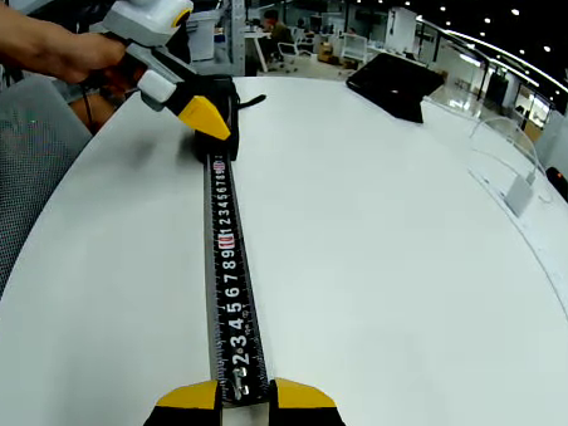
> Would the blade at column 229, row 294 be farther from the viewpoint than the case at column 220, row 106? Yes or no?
no
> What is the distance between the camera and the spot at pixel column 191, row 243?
18.2 centimetres
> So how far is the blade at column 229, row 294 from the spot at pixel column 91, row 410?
10.6 centimetres
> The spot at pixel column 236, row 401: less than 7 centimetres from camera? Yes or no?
no
